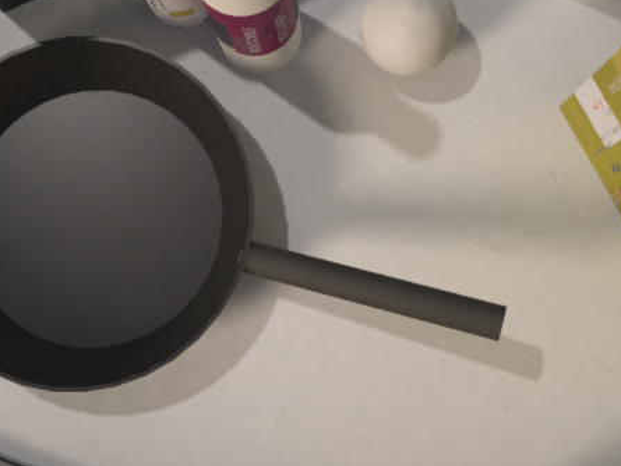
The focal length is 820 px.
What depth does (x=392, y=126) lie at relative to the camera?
58.5 cm

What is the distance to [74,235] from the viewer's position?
1.909 feet

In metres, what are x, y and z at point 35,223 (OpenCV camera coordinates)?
(-0.198, -0.007, 0.584)

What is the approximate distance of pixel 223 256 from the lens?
563 millimetres

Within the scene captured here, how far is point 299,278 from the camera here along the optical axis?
1.728 ft

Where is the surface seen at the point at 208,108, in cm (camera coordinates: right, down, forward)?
(-6.9, -8.5, 55.4)

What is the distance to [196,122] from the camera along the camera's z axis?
0.575 meters

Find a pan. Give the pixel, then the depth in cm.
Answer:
[102,221], 58.2 cm

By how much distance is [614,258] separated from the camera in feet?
1.872

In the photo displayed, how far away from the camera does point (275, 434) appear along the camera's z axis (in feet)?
1.860

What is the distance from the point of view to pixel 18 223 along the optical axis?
584 mm

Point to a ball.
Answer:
(408,25)
